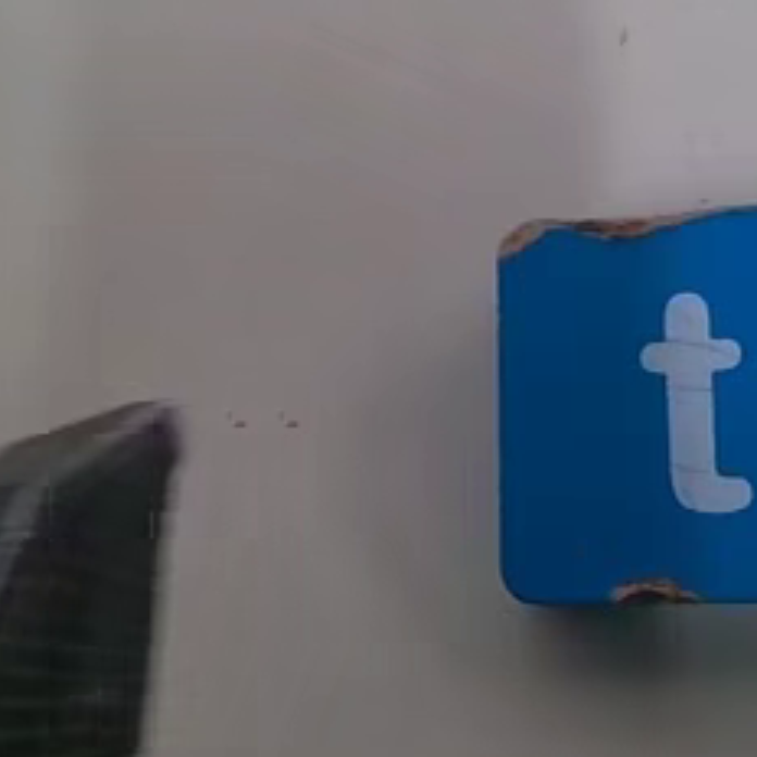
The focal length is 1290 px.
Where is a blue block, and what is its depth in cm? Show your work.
Position in the image: (703, 367)
Edge pixels: (702, 218), (707, 600)
Size in pixels = sqrt((707 - 702)^2 + (600 - 218)^2) = 382 px
Actual size ≈ 3.0 cm
Distance from the camera = focal length * actual size / size in pixels = 1290 * 3.0 / 382 = 10.1 cm
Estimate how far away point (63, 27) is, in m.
0.134
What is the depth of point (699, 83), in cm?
11.8
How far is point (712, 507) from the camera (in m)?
0.098
